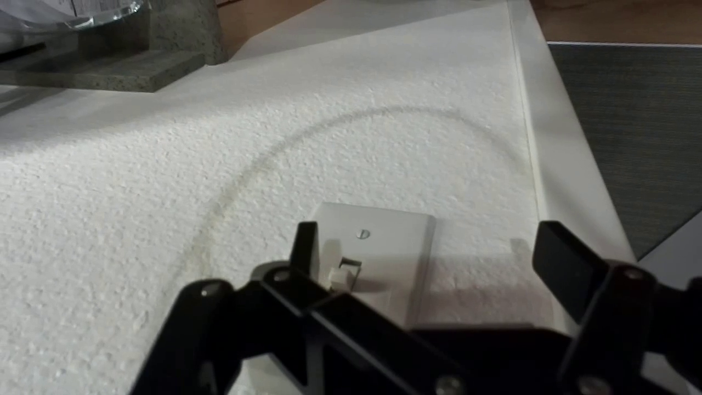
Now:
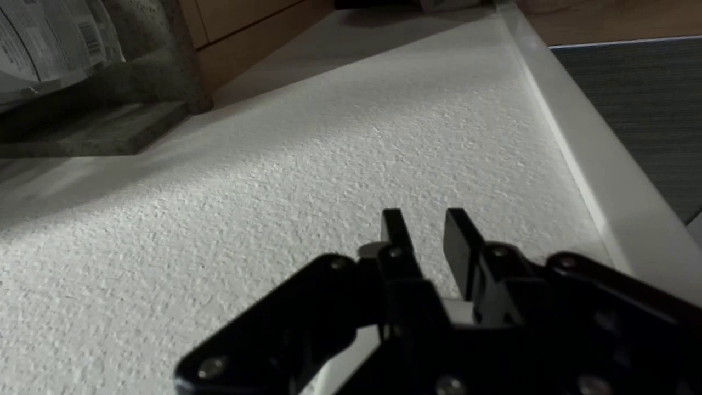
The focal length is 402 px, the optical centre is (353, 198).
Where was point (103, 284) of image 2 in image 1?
[124, 183]
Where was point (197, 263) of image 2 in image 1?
[202, 175]
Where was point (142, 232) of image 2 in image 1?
[157, 150]
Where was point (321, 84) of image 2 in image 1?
[328, 50]
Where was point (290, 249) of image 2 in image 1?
[280, 171]
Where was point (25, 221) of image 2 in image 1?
[57, 135]
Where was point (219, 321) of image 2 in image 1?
[216, 214]
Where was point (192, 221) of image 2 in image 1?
[200, 146]
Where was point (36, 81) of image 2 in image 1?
[72, 16]
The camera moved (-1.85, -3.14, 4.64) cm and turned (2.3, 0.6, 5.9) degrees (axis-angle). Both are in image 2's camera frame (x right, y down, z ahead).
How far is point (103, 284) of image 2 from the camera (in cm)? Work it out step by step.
Match in image 1: (124, 183)
Lens distortion: small
Without the rotation = (124, 183) rotated by (-2.3, -0.6, -5.9) degrees = (119, 223)
Disparity in y = 223 - 284 = -61 px
Pixels from centre = 223 - 198 = 25 px
Depth = (focal length · move down - pixels from centre · move ahead) / disparity = (402 · (-3.14) - 25 · 4.64) / (-61) = (-1262.28 - 116) / (-61) = -1378.28 / (-61) = 22.6 cm
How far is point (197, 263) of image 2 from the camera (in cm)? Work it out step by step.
Match in image 1: (202, 175)
Lens distortion: small
Without the rotation = (202, 175) rotated by (-2.3, -0.6, -5.9) degrees = (197, 207)
Disparity in y = 207 - 263 = -56 px
Pixels from centre = 207 - 198 = 9 px
Depth = (focal length · move down - pixels from centre · move ahead) / disparity = (402 · (-3.14) - 9 · 4.64) / (-56) = (-1262.28 - 41.76) / (-56) = -1304.04 / (-56) = 23.3 cm
